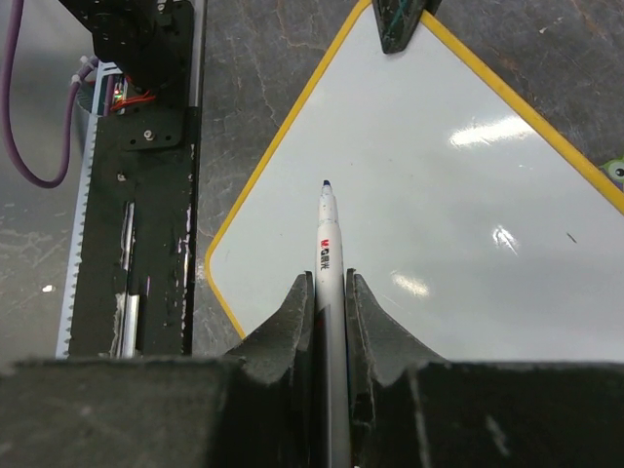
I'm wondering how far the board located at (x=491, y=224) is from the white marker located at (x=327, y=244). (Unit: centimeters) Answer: about 9.9 cm
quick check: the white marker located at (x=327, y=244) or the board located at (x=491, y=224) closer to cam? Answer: the white marker
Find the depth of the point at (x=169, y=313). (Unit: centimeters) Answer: about 40.9 cm
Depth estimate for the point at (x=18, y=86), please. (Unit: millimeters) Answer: about 529 mm
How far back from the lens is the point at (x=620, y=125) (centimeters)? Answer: about 38.9 cm
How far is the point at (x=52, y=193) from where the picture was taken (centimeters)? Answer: about 47.0 cm
